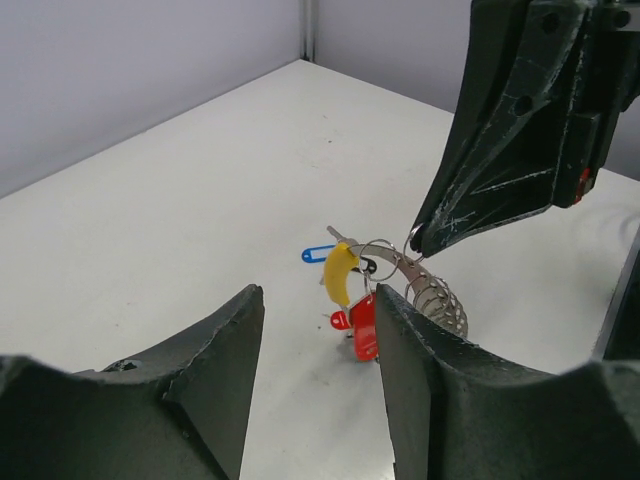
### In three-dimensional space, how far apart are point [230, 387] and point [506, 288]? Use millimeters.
422 mm.

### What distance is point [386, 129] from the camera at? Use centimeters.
67.3 cm.

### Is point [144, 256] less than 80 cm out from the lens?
Yes.

